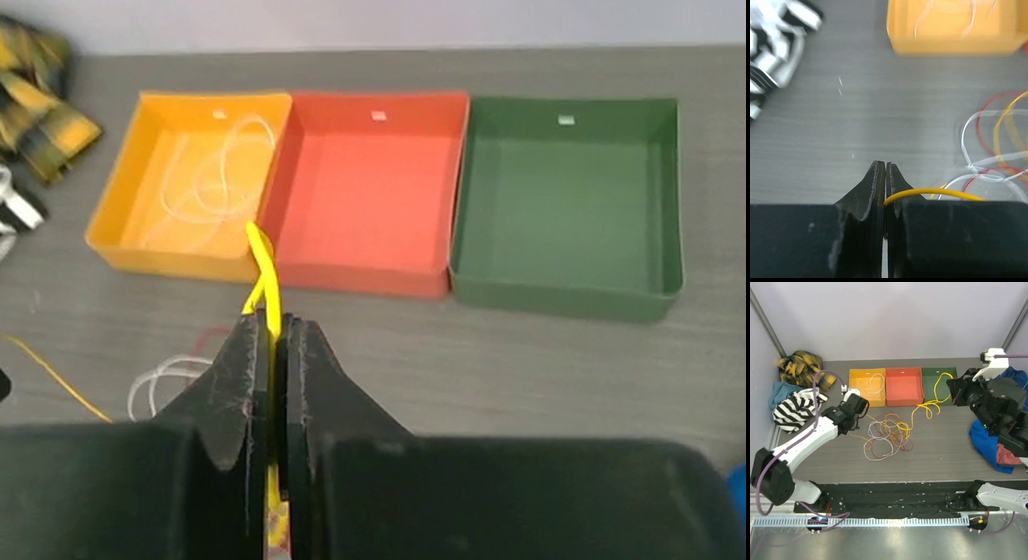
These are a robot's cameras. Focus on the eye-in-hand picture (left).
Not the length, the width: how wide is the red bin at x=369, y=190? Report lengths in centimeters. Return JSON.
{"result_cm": 19.0}
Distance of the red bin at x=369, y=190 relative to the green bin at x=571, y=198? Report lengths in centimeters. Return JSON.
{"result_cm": 19.7}
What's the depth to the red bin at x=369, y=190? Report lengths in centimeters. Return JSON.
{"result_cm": 68.9}
